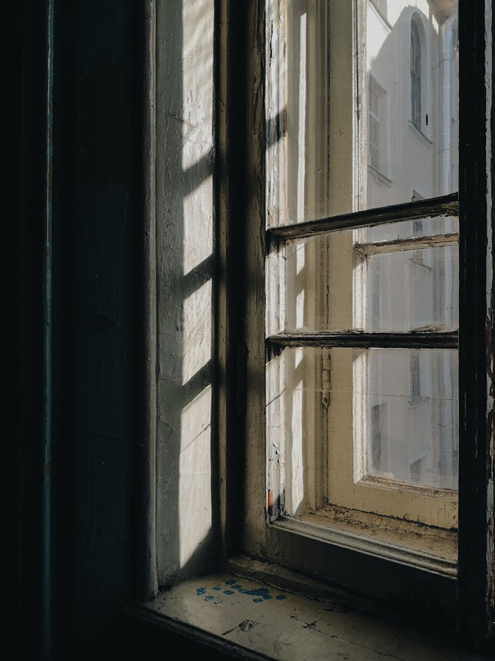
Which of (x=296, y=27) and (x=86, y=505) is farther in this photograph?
(x=296, y=27)

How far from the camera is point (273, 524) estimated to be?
1023 mm

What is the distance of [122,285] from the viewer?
96cm

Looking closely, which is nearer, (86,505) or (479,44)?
(479,44)

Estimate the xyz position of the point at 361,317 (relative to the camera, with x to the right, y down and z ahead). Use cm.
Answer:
(22, -3, 100)

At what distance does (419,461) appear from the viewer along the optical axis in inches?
37.8

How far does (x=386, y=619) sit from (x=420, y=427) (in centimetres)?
32

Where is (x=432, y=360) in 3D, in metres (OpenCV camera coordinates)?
(0.32, 0.05, 0.91)

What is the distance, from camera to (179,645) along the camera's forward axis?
2.80 ft

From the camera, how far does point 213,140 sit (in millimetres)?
1076

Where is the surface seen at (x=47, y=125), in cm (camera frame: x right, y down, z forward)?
(-35, -36, 92)

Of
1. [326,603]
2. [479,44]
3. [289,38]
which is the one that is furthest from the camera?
[289,38]

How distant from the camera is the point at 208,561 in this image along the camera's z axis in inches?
41.3

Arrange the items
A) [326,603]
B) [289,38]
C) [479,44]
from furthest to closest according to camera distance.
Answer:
[289,38] → [326,603] → [479,44]

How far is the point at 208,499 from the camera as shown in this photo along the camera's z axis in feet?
3.44

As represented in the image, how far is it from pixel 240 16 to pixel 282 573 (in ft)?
3.65

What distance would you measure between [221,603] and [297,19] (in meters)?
1.16

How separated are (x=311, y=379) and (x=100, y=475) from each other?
445 mm

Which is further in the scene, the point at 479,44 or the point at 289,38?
the point at 289,38

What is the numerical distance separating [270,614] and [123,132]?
0.89 m

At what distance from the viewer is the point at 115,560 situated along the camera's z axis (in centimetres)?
95

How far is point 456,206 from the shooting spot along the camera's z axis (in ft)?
2.73

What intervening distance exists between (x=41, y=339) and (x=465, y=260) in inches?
27.5
